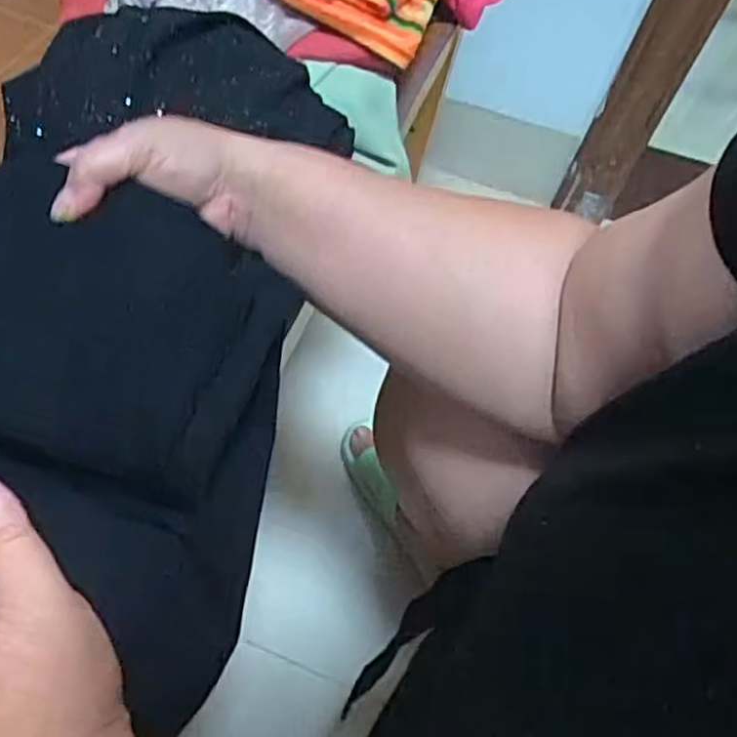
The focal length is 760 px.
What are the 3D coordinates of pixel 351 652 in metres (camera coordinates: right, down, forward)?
(-0.020, 0.282, 0.779)

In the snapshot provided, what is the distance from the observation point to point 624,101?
114.3 centimetres

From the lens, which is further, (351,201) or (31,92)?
(31,92)

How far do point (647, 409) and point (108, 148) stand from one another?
0.865ft

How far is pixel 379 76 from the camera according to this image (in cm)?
59.4

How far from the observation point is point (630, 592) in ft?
0.93

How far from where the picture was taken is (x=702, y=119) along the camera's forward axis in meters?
1.81

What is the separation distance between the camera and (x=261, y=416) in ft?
1.36

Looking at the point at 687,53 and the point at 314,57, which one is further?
the point at 687,53

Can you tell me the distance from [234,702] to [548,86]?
1102 mm

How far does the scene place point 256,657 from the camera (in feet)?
2.51

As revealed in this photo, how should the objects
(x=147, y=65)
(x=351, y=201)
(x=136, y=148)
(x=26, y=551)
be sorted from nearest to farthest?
(x=26, y=551) → (x=136, y=148) → (x=351, y=201) → (x=147, y=65)

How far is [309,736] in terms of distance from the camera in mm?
761

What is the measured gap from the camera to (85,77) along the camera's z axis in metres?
0.46

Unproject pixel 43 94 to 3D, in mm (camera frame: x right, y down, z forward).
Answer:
(-215, -181, 470)

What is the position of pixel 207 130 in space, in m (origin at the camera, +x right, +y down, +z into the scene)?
(-0.083, -0.123, 0.378)

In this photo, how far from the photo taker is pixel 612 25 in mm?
1348

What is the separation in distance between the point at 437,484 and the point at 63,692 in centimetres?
28.6

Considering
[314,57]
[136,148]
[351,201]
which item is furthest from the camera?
[314,57]

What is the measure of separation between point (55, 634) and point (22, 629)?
10mm

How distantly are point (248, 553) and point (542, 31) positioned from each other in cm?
109.7

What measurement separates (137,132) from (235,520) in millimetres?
212
